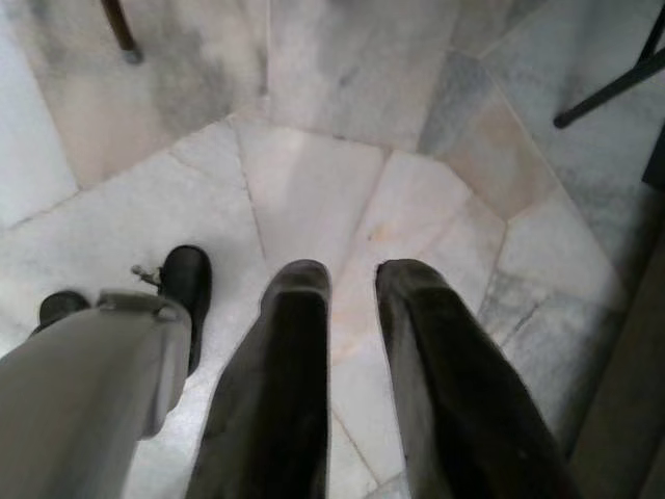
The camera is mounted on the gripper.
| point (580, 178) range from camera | 29.0 in. |
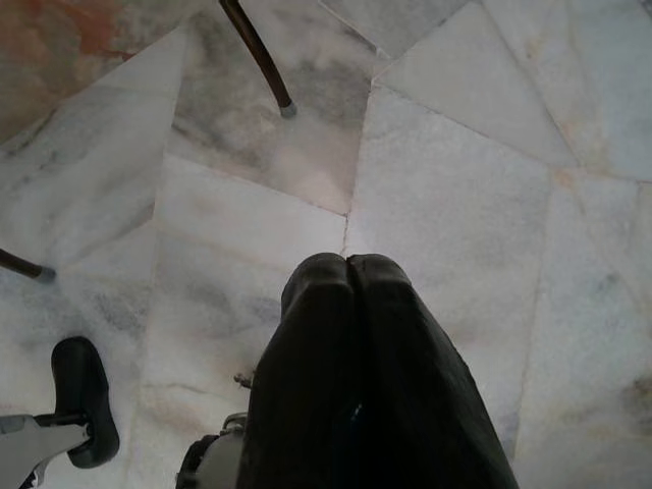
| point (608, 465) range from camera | 25.5 in. |
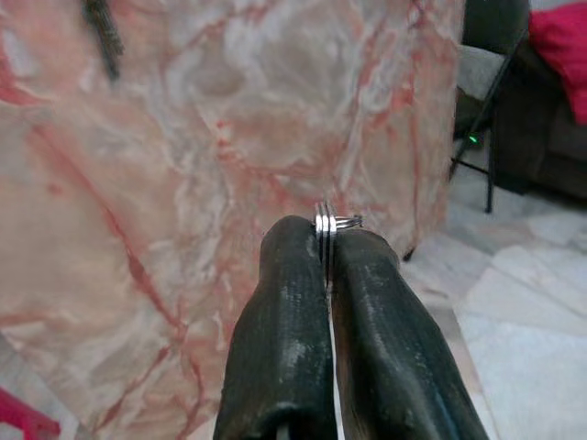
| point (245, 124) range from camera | 18.5 in. |
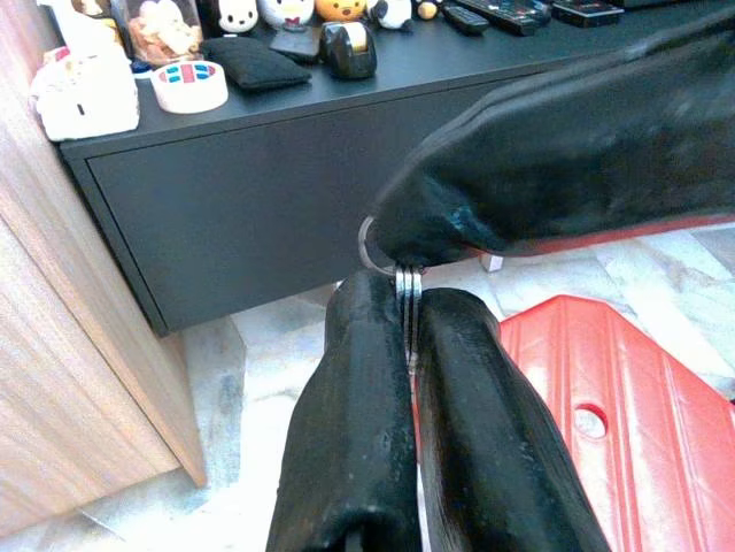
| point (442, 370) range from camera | 2.6 in. |
